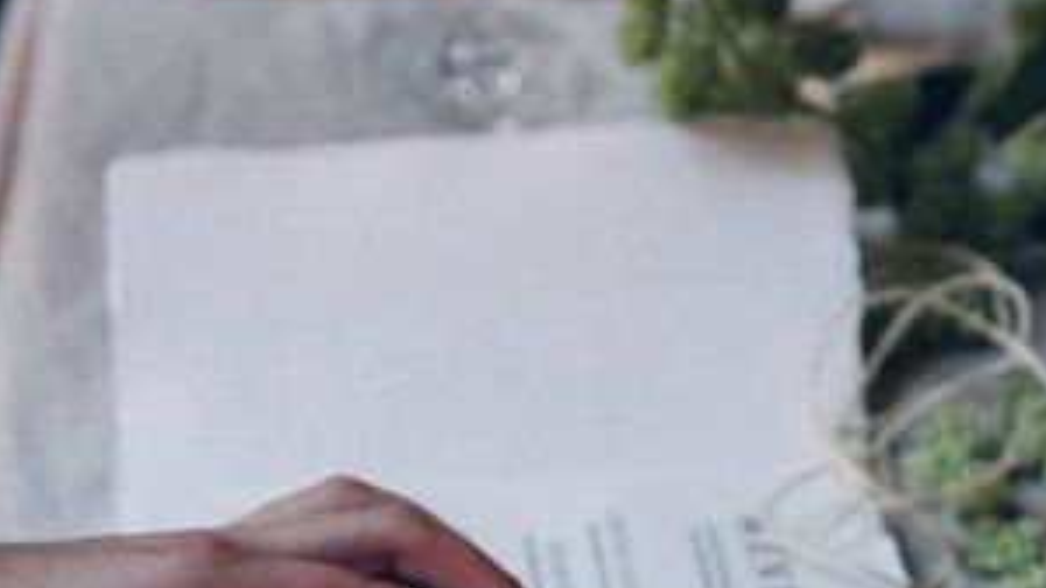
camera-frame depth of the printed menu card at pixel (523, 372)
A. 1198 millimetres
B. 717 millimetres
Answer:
A. 1198 millimetres
